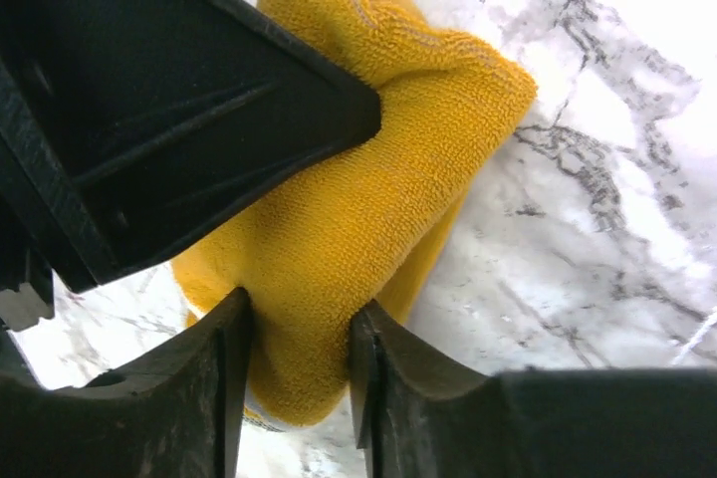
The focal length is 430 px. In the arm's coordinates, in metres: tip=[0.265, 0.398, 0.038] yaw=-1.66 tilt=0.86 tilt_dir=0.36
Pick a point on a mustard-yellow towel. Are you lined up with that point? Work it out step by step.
Mustard-yellow towel: pixel (333, 244)
Going straight down, the gripper lands at: (300, 295)
Gap right in the picture ~ 0.021 m
Gap up in the picture ~ 0.022 m
Picture right, in the arm's axes = (cos(yaw), sin(yaw)) = (cos(-1.66), sin(-1.66)) = (-0.089, -0.996)
Picture up, in the arm's axes = (-sin(yaw), cos(yaw)) = (0.996, -0.089)
Move = gap right * picture right + gap up * picture up = 0.021 * (-0.089, -0.996) + 0.022 * (0.996, -0.089) = (0.020, -0.023) m
New position = tip + move = (0.265, 0.398) + (0.020, -0.023) = (0.285, 0.375) m
Length of the move = sqrt(0.020**2 + (-0.023)**2) = 0.030 m
Lined up (within 0.02 m)? 0.030 >= 0.02, so no
